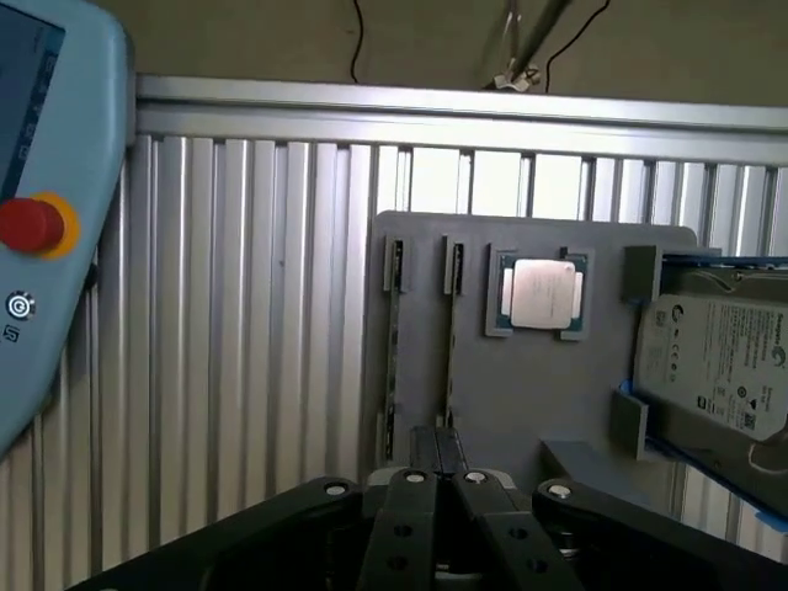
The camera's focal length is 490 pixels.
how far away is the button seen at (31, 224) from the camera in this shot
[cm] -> 25.4 cm.
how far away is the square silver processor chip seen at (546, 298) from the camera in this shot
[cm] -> 29.8 cm.
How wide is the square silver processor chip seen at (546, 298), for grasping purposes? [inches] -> 1.7 in.
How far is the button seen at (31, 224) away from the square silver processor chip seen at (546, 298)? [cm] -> 29.2 cm.
